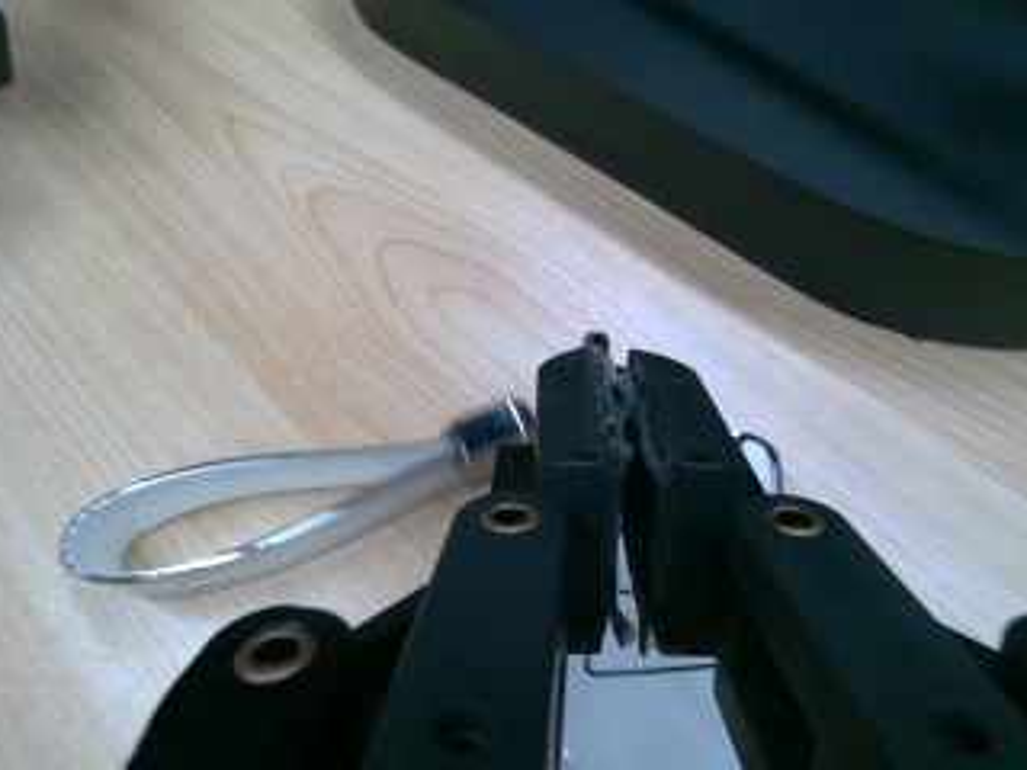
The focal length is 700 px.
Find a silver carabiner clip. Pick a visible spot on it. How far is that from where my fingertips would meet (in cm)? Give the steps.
Where the fingertips would meet: pixel (609, 425), depth ≈ 11.2 cm
Silver carabiner clip: pixel (412, 473), depth ≈ 14.3 cm
Ahead = object depth - fingertip depth = 14.3 - 11.2 = 3.1 cm
Right of the fingertips ≈ -3.8 cm
Down from the fingertips ≈ 1.2 cm
Distance = √(ahead² + right² + down²) = √(3.1² + (-3.8)² + 1.2²) = 5.0 cm
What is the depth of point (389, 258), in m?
0.178
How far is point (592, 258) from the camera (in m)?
0.174
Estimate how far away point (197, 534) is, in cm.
14.4
